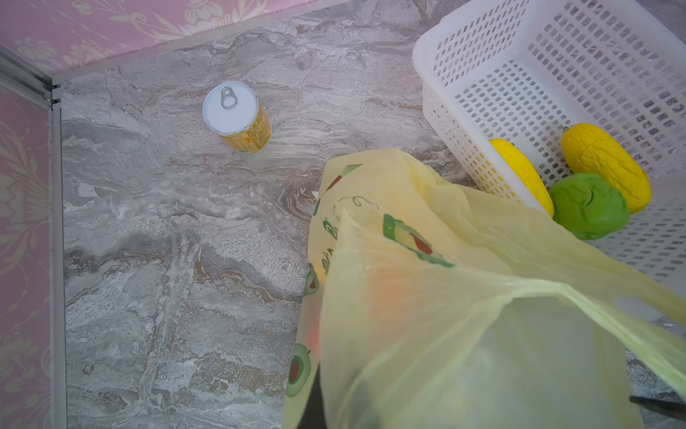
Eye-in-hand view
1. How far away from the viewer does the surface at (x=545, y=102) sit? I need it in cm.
The depth is 37.4 cm.
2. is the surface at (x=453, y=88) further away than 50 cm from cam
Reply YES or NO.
NO
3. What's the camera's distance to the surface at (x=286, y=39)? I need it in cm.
41.9 cm.
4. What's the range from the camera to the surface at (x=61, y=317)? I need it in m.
The depth is 0.328 m.
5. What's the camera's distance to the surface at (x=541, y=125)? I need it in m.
Roughly 0.366 m from the viewpoint.
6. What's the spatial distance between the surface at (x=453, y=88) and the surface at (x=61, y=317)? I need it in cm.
Just about 64.5 cm.
